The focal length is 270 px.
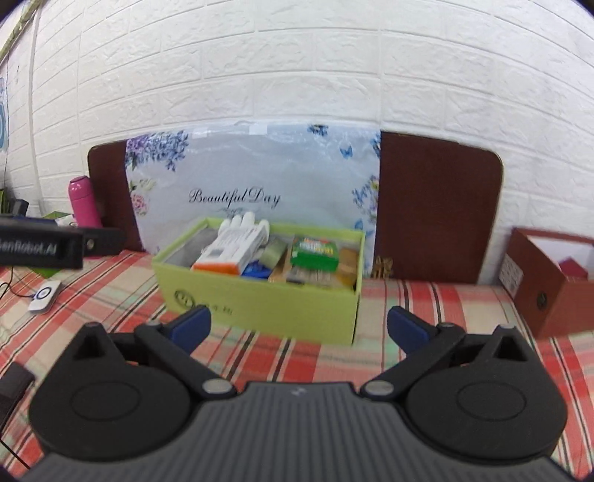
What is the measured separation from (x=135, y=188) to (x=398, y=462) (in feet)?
1.930

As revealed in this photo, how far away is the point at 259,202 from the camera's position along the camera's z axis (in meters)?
0.449

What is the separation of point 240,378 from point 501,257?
48.2 centimetres

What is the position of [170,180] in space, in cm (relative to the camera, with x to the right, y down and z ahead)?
(-23.5, -11.0, 46.5)

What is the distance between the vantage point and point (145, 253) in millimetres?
550

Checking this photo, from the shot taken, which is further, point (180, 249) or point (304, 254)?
point (180, 249)

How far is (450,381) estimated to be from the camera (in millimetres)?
53

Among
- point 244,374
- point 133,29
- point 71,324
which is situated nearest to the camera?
point 244,374

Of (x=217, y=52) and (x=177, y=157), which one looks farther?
(x=177, y=157)

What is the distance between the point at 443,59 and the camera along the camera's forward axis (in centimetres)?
31.2

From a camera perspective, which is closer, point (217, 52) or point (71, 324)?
point (71, 324)

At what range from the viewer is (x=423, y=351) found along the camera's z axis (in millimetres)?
71

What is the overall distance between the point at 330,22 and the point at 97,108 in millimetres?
532

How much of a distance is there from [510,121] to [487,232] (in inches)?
7.68

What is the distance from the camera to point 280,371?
0.291 metres

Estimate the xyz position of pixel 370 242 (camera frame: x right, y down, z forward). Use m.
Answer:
(0.118, 0.004, 0.437)

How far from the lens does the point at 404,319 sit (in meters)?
0.112

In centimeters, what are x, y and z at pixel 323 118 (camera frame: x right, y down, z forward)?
(4.1, -18.6, 39.6)

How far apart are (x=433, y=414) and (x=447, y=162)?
404 mm

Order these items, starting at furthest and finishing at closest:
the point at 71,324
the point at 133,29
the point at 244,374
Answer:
the point at 133,29 > the point at 71,324 > the point at 244,374

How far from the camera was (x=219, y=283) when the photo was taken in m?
0.318

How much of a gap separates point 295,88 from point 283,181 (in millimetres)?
150

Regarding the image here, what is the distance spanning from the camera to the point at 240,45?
365 millimetres
